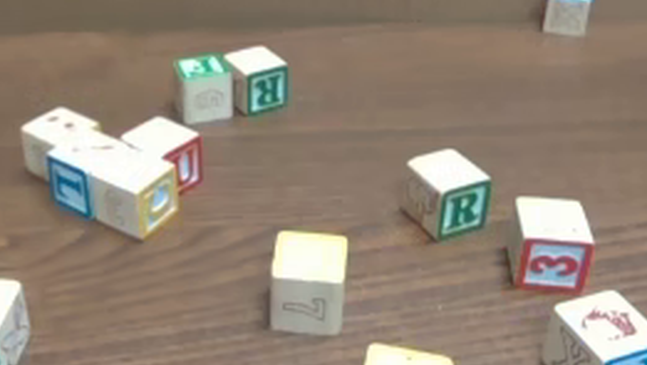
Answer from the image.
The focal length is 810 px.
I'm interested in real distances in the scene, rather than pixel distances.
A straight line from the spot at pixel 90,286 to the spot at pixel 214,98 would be 0.160 m long.
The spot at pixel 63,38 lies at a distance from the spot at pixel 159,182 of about 0.255 m.
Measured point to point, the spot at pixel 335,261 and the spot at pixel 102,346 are 0.102 m apart.
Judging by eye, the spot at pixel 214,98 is 0.482 m from the camera.
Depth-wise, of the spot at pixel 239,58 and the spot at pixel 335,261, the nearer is the spot at pixel 335,261.
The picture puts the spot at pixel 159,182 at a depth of 0.387 m.
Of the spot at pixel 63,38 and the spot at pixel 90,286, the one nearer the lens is the spot at pixel 90,286.
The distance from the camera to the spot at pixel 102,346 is 0.331 m.
